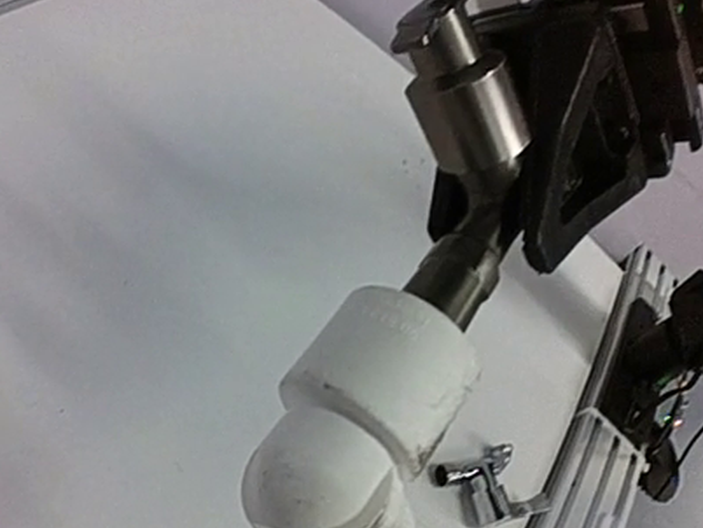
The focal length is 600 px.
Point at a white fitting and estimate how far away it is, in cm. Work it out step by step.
Position in the image: (373, 396)
Opposite edges: (288, 409), (424, 465)
Span in pixels = sqrt((424 - 288)**2 + (465 - 409)**2) = 147 px
Real span ~ 3.0 cm
Distance from the camera = focal length * real span / span in pixels = 600 * 3.0 / 147 = 12.2 cm
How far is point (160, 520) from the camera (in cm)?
35.2
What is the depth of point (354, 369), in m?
0.120
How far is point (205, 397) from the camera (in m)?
0.408
